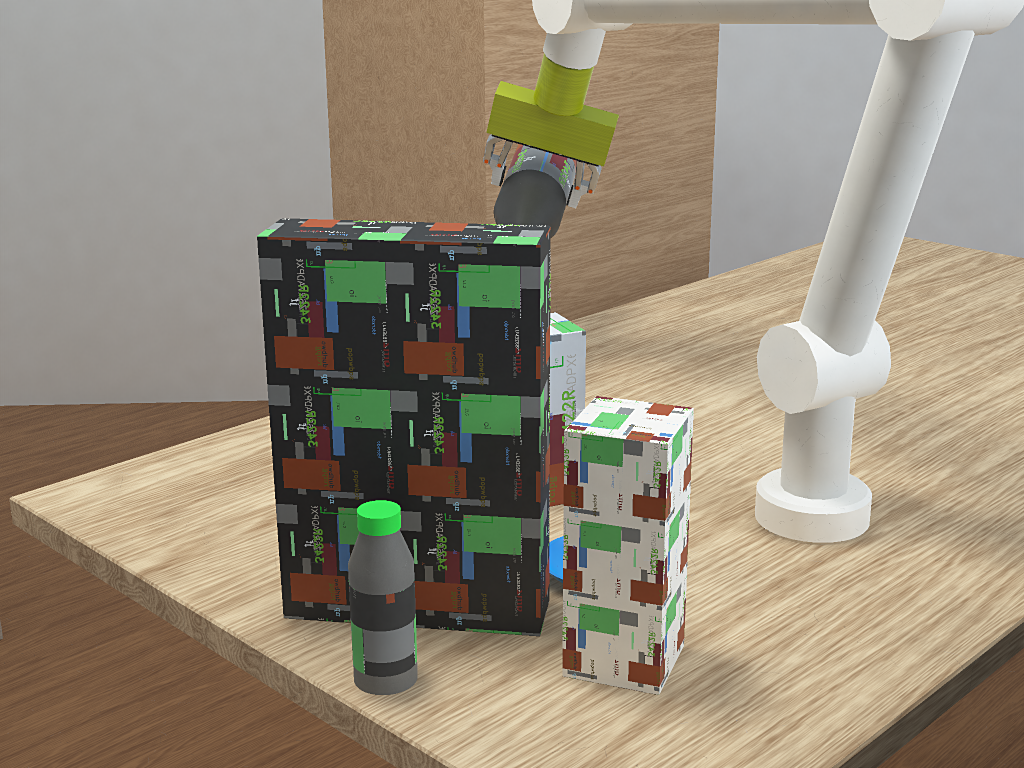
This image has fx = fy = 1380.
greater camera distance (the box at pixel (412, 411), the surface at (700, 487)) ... The surface at (700, 487)
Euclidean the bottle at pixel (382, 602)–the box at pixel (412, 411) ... 6 in
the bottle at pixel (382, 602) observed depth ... 37 in
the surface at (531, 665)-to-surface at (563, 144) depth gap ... 19 in
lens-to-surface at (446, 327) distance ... 38 in
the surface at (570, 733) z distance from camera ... 37 in
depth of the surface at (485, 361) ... 39 in
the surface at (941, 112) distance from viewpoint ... 41 in
